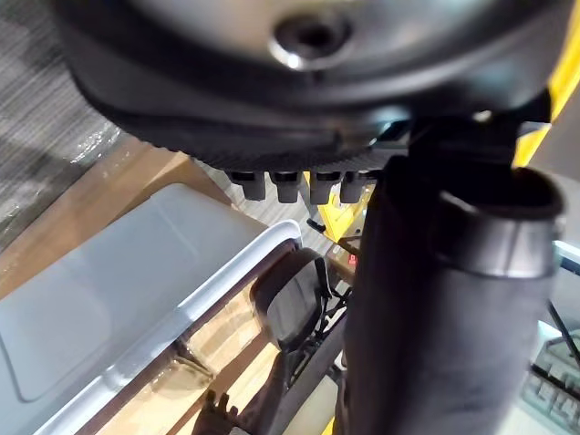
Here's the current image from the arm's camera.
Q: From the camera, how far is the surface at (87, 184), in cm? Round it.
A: approx. 63 cm
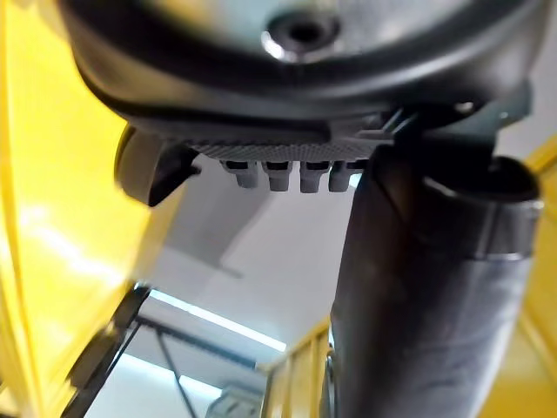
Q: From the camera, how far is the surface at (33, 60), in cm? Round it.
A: approx. 13 cm
